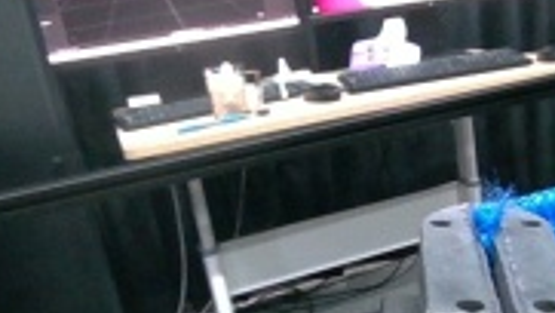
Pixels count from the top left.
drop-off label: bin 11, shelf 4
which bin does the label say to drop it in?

Bin 11

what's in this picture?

A tilted view of a light wood desk with keyboards, small items and screens on it, a dark rail in front, and grey gripper fingers next to something bright blue at the lower right.

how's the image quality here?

It's blurry and low-res, with the pale items on the desk looking washed out.

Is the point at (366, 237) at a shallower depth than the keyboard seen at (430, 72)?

no

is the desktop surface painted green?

No, it's a light wood color.

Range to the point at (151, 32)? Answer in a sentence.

The point at (151, 32) has a depth from the camera of 1.57 m.

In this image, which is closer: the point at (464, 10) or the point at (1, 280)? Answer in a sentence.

Between the point at (464, 10) and the point at (1, 280), the one closer to the camera is the point at (1, 280).

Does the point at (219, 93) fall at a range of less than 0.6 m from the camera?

no

